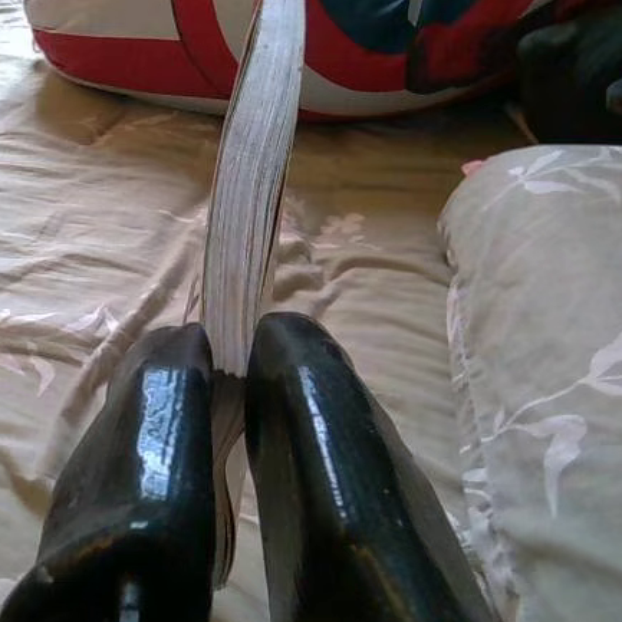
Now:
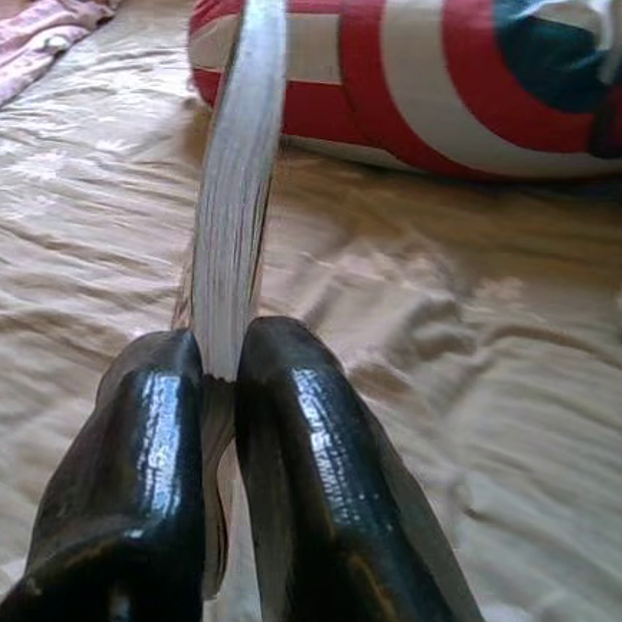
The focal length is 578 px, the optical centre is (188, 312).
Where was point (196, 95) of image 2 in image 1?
[43, 57]
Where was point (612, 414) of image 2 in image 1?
[434, 326]
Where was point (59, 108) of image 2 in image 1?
out of view
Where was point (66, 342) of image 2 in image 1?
out of view
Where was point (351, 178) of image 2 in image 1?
[203, 131]
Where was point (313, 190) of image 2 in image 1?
[168, 147]
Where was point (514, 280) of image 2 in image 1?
[355, 215]
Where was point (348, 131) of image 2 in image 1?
[194, 85]
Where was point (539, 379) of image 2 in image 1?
[376, 304]
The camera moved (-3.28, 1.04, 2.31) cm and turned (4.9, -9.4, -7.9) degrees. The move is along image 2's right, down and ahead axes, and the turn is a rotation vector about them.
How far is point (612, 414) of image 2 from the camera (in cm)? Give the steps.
Match in image 1: (434, 326)
Lens distortion: too large to triangulate
Estimated depth: about 41.6 cm
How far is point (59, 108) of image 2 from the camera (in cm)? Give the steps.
Match in image 1: out of view, so can't triangulate
Estimated depth: about 87.7 cm
